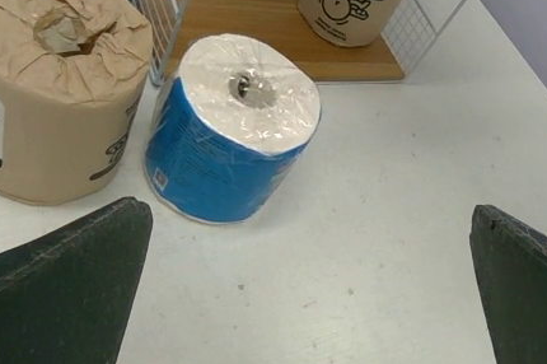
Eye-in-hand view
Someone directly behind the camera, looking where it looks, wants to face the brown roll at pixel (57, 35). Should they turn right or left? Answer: left
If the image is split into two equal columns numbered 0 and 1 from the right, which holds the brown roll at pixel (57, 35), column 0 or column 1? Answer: column 1
